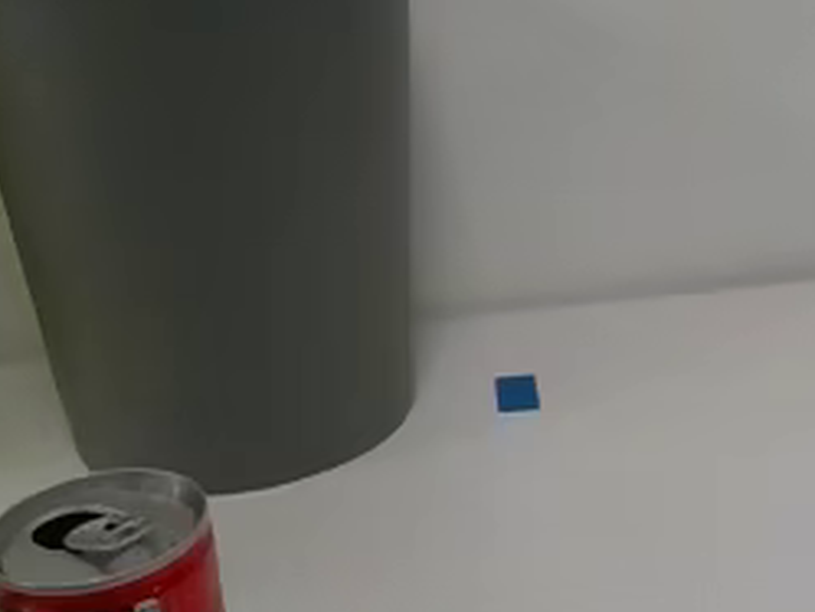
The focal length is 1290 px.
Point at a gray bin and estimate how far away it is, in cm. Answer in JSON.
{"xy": [204, 184], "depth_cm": 48.5}
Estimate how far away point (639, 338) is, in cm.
63.8
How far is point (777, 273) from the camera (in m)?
0.700
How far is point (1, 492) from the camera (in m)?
0.544
